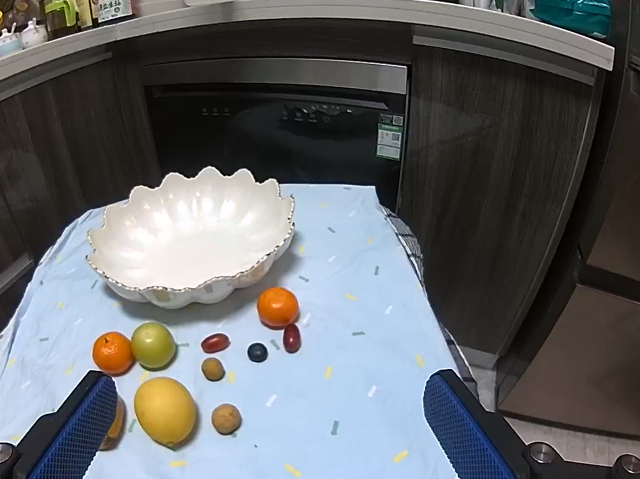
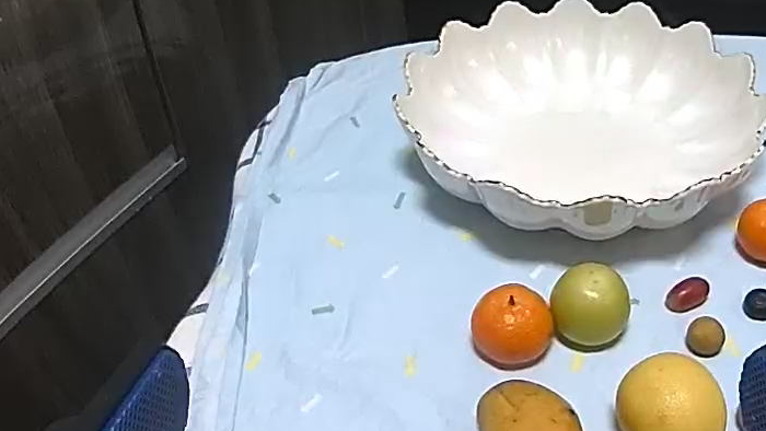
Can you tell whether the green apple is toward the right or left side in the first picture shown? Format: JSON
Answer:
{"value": "left"}
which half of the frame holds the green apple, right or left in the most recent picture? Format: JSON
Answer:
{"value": "right"}
